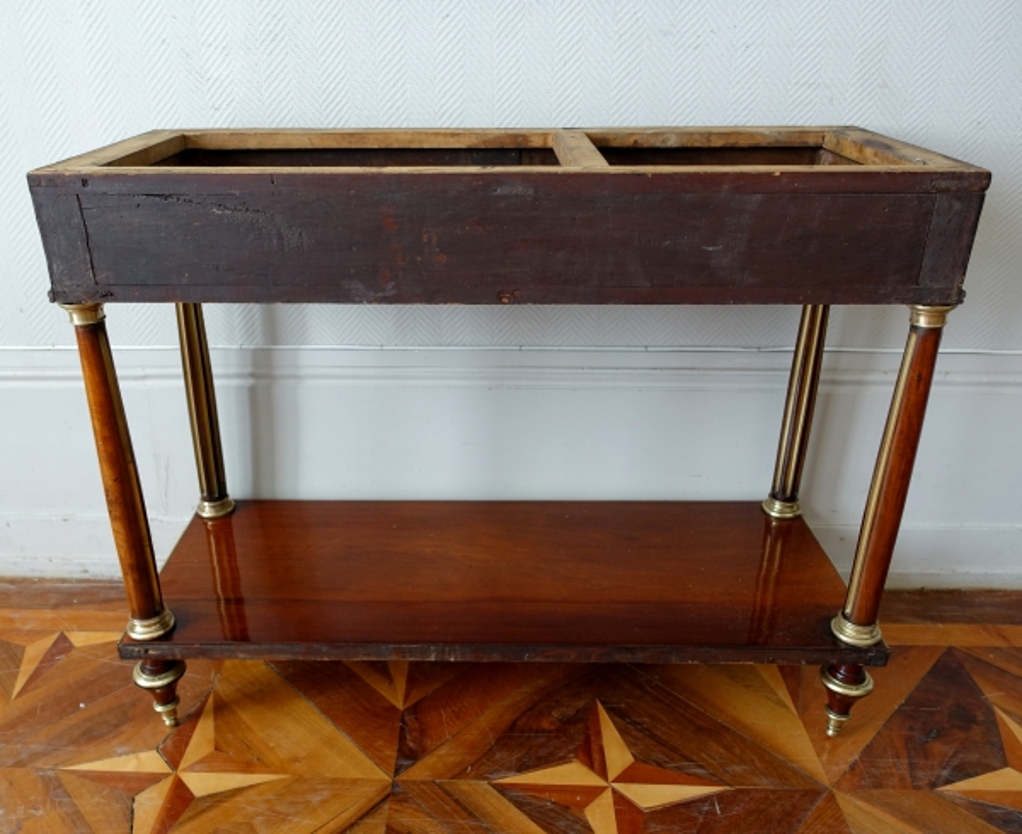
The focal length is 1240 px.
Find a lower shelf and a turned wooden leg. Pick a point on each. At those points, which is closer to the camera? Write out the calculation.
Lower shelf: pixel (503, 582), depth ≈ 187.2 cm
Turned wooden leg: pixel (888, 502), depth ≈ 166.8 cm
Compare the depths: 166.8 < 187.2
Closer: turned wooden leg
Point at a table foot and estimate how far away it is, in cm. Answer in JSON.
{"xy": [844, 693], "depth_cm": 177.8}
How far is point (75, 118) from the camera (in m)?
1.87
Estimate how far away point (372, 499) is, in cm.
212.4
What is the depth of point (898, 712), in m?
1.88
